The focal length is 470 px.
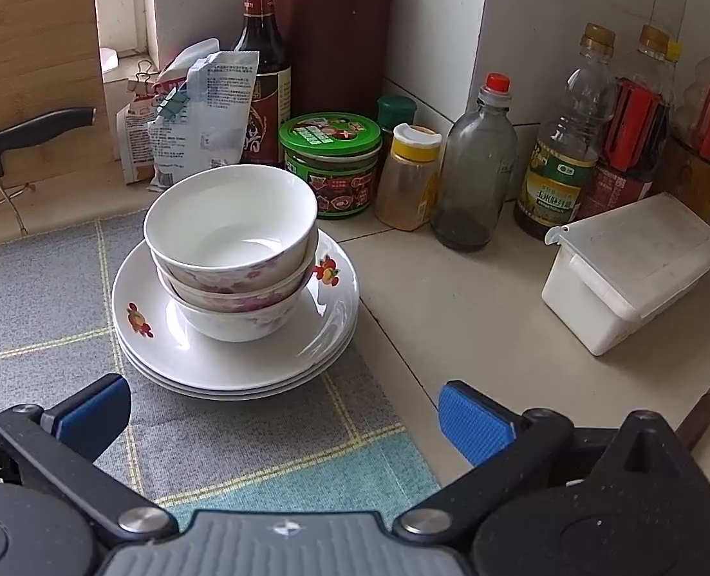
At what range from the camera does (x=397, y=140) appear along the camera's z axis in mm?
441

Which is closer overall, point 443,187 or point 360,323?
point 360,323

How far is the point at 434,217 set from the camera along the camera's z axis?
1.570 ft

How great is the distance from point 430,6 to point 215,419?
1.405 feet

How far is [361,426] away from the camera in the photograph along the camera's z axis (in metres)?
0.32

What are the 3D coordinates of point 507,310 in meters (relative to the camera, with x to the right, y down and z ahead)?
(0.139, 0.021, 0.422)

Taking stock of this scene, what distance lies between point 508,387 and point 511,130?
21.8cm

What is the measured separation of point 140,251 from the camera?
35.2cm

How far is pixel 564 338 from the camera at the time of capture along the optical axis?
40.4 cm

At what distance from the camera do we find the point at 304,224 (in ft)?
1.00

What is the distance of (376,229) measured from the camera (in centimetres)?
48.6

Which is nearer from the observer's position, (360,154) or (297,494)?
(297,494)

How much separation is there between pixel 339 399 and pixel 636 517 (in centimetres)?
28.7

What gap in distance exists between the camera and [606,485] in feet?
0.21

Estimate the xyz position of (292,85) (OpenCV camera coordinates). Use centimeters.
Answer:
(-6.3, -22.1, 48.7)

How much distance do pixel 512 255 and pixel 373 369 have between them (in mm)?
217

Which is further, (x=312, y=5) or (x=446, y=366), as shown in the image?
(x=312, y=5)

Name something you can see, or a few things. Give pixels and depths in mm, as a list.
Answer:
- white lidded box (631, 267): 363 mm
- grey checked cloth (0, 306): 346 mm
- knife block (335, 36): 462 mm
